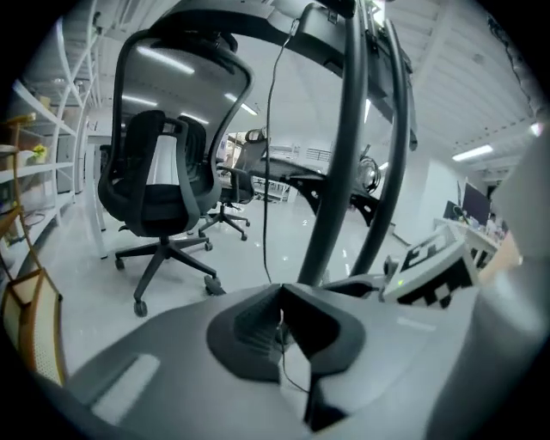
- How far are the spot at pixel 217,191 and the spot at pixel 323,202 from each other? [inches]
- 18.3in
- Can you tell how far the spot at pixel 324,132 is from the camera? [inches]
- 135.0in
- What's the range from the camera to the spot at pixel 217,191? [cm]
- 52.3cm
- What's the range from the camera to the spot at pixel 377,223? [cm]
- 30.0cm
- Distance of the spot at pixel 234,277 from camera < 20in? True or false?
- false
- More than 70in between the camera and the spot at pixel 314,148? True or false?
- true
